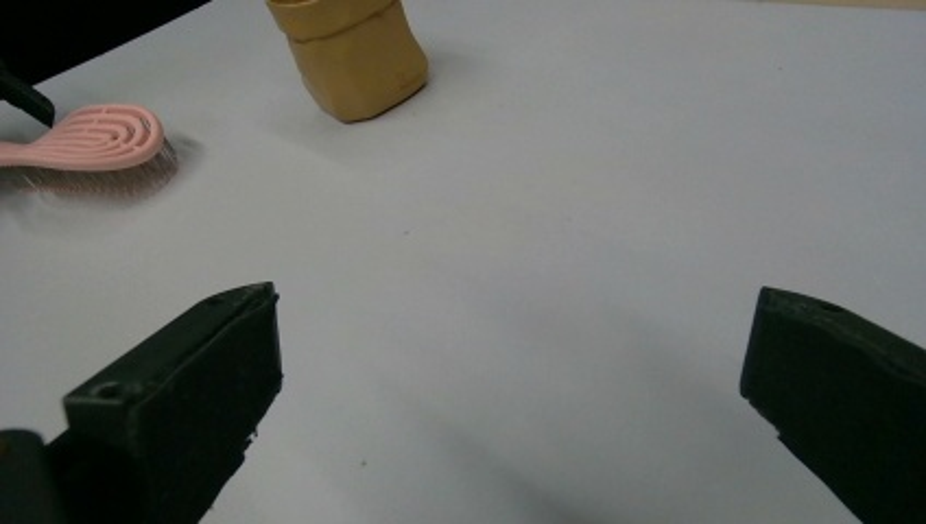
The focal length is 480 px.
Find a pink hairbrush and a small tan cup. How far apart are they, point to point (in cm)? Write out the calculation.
Pink hairbrush: pixel (103, 151), depth ≈ 29.5 cm
Small tan cup: pixel (361, 62), depth ≈ 28.9 cm
Gap in the image plane ≈ 17.2 cm
Depth gap = 29.5 − 28.9 = 0.6 cm
Distance = √(gap in the image plane² + depth gap²) = √(17.2² + 0.6²) = 17.2 cm
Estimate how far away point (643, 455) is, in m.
0.145
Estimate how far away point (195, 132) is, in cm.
35.9
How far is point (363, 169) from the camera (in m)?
0.280
